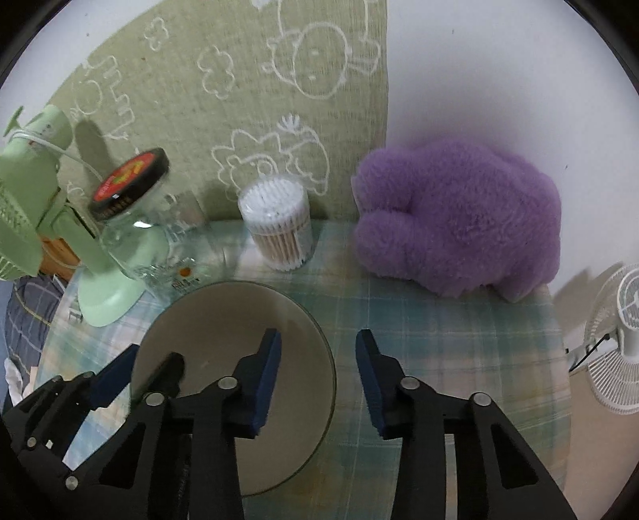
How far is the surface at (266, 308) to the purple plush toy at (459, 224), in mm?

148 mm

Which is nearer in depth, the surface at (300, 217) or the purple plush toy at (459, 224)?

the purple plush toy at (459, 224)

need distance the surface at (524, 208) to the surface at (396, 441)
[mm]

198 mm

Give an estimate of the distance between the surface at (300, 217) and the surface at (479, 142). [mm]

185 mm

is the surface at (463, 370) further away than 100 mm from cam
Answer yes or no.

yes

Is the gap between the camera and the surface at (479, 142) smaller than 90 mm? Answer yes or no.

no

